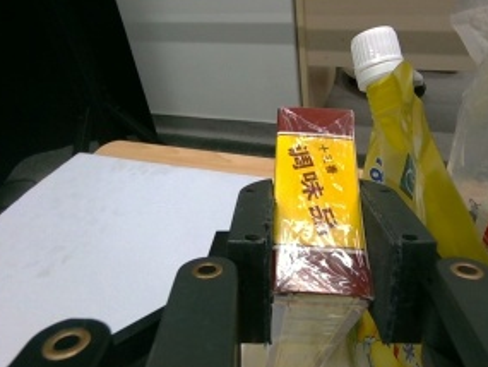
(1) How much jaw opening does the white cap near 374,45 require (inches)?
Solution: 0.7 in
